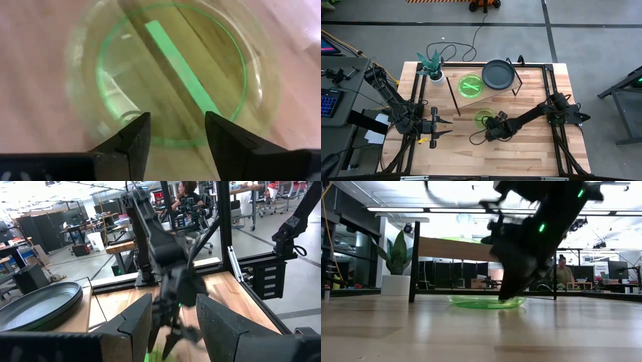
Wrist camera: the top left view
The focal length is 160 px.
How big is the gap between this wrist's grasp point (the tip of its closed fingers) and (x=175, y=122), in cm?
0.9

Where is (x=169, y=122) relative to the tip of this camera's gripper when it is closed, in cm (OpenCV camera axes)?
(-0.7, 0.4, 0.8)

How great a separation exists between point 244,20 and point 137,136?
146 millimetres

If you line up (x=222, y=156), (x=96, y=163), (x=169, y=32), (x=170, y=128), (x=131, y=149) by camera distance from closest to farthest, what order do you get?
(x=96, y=163) < (x=131, y=149) < (x=222, y=156) < (x=170, y=128) < (x=169, y=32)

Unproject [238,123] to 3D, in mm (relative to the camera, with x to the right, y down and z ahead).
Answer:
(57, 24, 124)

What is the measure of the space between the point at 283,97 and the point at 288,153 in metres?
0.11

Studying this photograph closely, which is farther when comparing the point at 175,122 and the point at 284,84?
the point at 284,84

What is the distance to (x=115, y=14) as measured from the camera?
5.26 inches

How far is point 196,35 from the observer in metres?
0.14

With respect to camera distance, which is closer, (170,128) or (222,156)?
(222,156)

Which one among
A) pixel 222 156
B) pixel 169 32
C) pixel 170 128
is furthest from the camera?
pixel 169 32

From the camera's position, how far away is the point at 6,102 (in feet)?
0.34

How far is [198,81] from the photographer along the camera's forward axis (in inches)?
5.06

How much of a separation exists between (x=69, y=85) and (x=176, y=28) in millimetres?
95

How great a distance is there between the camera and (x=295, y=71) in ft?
0.47

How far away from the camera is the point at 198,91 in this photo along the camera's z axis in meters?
0.13

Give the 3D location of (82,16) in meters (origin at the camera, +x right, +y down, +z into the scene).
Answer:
(-0.065, -0.060, 0.129)

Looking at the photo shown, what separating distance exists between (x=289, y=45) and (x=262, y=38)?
0.03 metres

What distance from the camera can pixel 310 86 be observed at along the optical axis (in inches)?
5.61

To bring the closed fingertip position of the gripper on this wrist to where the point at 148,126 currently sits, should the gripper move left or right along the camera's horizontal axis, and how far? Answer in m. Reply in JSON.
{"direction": "left", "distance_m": 0.019}

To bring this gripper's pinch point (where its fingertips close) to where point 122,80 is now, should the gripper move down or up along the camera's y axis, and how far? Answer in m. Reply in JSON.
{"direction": "up", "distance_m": 0.026}

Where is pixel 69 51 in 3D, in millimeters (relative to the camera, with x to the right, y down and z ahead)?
(-70, -30, 120)

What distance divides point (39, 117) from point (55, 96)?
0.02 meters

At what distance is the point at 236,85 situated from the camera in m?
0.13

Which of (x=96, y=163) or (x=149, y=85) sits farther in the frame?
(x=149, y=85)

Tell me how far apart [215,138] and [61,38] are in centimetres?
12.8

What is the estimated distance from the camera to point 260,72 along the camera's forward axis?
5.46 inches
